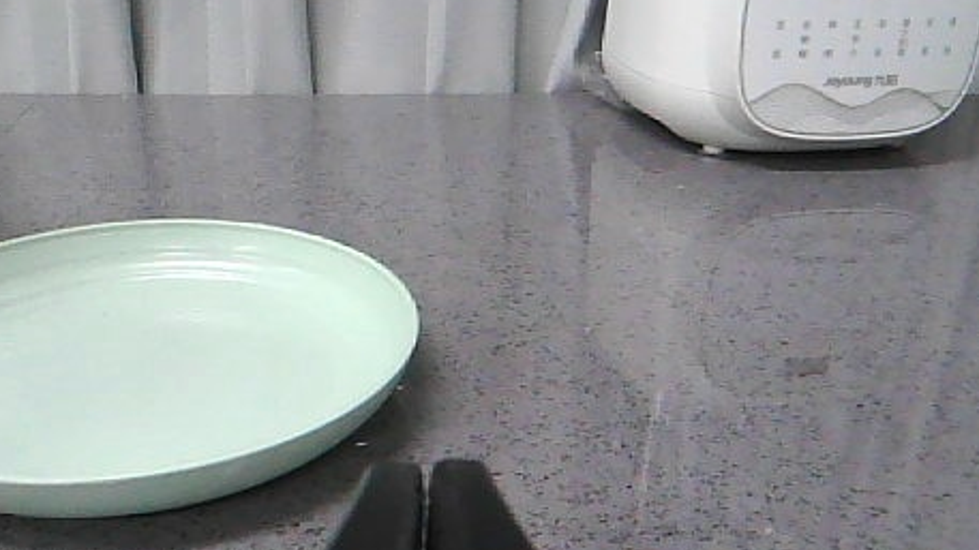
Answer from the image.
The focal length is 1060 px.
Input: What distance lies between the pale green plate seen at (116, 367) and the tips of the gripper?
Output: 11.2 in
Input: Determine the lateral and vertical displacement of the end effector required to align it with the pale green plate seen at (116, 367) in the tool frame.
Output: left 4.3 in, then down 3.8 in
